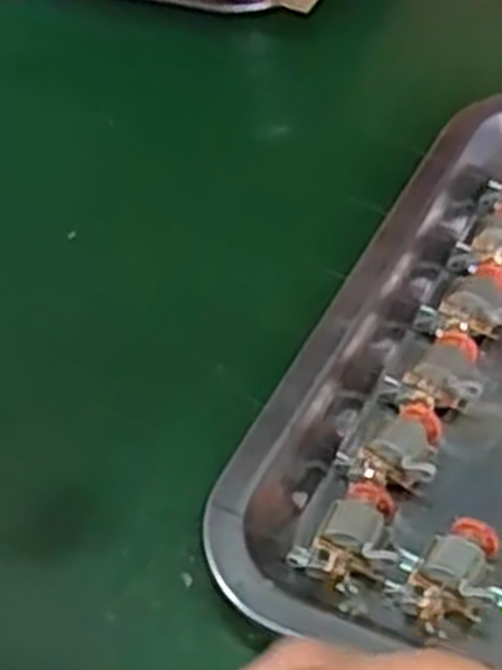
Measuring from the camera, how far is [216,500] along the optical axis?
12.38 inches

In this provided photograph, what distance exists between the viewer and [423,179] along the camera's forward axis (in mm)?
412

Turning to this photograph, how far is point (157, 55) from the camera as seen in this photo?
53.8cm

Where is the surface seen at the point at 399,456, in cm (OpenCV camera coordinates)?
(4.4, 3.7, 32.5)

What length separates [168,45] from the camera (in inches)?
21.21

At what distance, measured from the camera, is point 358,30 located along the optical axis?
1.910 ft

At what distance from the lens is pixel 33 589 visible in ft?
1.029

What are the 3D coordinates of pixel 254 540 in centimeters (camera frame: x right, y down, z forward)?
(0.1, 6.0, 31.0)

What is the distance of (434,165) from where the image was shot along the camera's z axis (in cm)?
41.6

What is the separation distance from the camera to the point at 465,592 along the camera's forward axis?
0.291 m

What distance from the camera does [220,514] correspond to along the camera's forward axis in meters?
0.310
